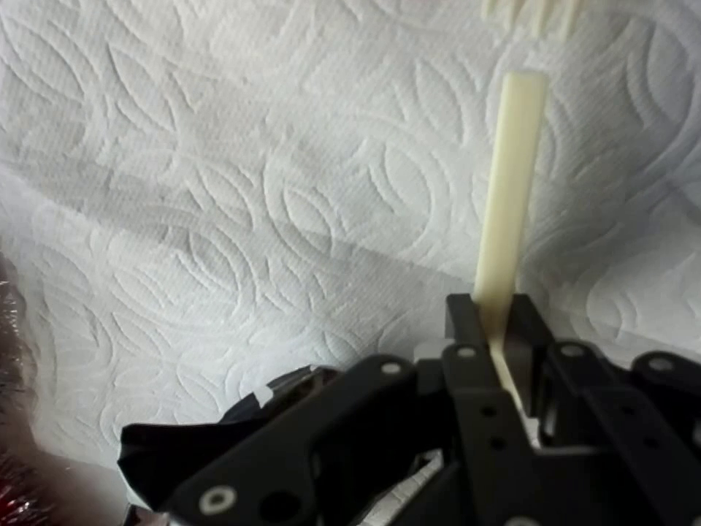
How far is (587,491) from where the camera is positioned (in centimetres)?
8.3

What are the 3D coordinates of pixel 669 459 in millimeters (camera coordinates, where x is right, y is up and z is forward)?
(50, -31, 80)

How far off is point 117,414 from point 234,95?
168 millimetres

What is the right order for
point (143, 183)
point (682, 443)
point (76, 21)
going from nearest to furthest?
point (682, 443) < point (76, 21) < point (143, 183)

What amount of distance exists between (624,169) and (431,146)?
5.5 cm

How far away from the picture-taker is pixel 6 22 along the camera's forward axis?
0.153 m

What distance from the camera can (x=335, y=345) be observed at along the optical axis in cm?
20.4

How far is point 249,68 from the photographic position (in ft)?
0.485

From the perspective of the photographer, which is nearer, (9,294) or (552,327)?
(552,327)

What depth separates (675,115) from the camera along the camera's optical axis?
13.5cm

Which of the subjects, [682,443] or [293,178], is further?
[293,178]

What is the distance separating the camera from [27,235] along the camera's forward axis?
0.198m

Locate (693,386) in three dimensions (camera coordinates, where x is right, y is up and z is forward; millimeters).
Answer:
(71, -26, 106)

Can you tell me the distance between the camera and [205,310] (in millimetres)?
204

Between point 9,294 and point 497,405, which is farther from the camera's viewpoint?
point 9,294

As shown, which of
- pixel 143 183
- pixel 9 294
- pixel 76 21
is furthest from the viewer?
pixel 9 294

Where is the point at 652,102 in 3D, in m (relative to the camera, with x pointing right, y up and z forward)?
(0.079, 0.042, 0.134)

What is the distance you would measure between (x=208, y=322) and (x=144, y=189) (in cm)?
5.6

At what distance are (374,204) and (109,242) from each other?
9.5 centimetres

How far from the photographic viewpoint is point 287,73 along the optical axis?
0.147m

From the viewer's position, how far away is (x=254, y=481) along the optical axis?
0.291 ft

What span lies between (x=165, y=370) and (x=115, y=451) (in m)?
0.074
